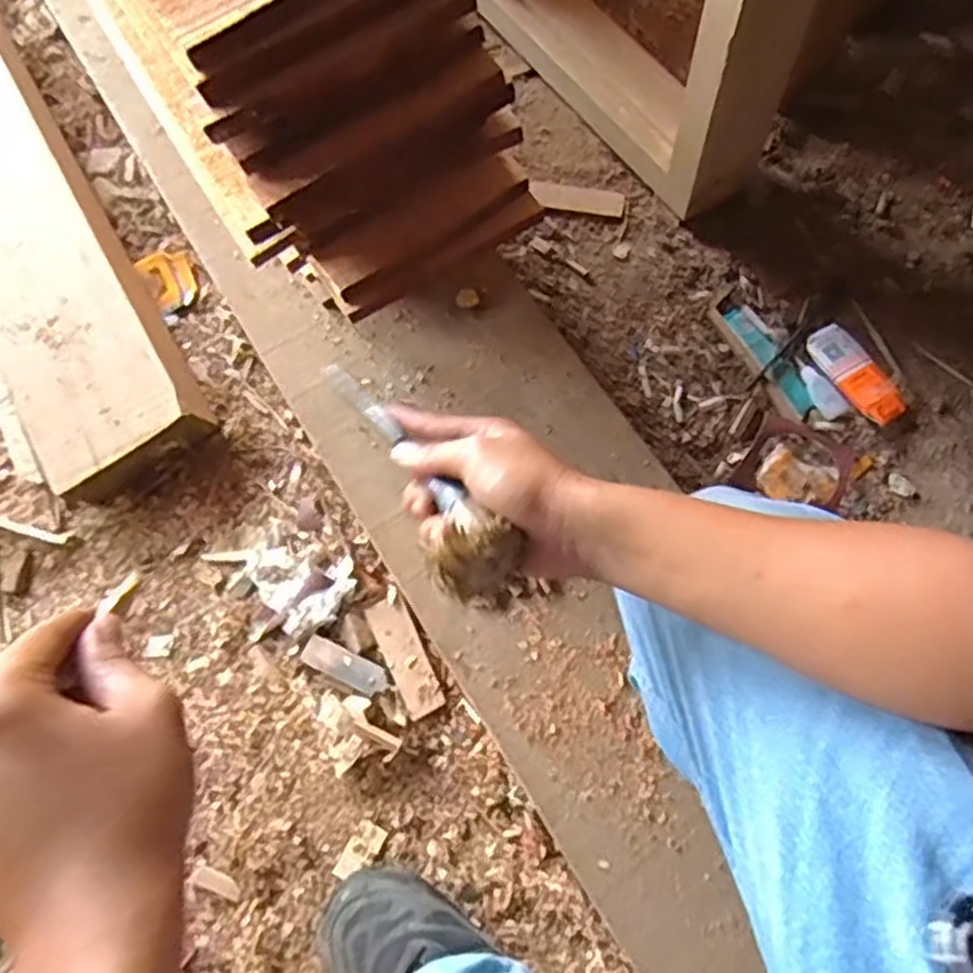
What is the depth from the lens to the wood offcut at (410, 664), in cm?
73.4
